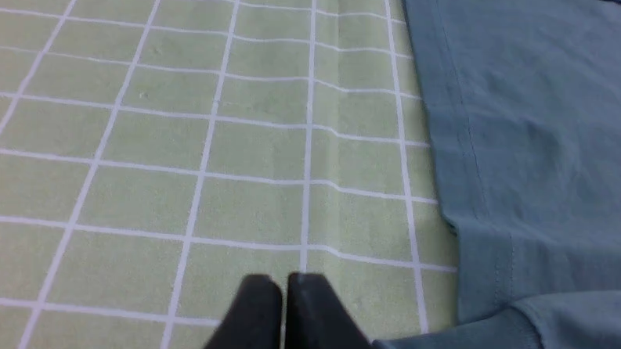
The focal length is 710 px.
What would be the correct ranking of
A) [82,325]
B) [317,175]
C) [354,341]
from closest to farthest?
[354,341]
[82,325]
[317,175]

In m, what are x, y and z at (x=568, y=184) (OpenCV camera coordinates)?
(0.121, 0.004, 0.342)

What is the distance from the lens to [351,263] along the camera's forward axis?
29.0 cm

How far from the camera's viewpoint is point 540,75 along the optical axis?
0.41m

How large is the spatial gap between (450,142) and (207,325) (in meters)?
0.16

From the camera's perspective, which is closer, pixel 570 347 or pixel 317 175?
pixel 570 347

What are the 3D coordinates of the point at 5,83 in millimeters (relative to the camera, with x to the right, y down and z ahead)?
(-152, -46, 345)

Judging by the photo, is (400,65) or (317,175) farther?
(400,65)

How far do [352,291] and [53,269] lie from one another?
0.12 metres

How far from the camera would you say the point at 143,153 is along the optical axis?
321 millimetres

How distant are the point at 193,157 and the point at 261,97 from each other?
58 mm

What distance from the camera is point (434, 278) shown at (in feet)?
0.95

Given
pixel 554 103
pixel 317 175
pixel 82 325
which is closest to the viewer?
pixel 82 325

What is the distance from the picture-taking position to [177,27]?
40.3 cm

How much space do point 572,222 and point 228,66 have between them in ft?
0.62

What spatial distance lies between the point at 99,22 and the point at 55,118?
8.9 centimetres

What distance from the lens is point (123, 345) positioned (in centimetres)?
24.9

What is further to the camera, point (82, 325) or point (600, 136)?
point (600, 136)

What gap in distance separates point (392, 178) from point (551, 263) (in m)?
0.08

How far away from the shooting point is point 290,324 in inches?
4.16

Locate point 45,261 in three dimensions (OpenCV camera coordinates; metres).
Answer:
(-0.102, 0.034, 0.270)

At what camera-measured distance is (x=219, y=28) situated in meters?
0.41

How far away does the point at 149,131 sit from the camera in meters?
0.33
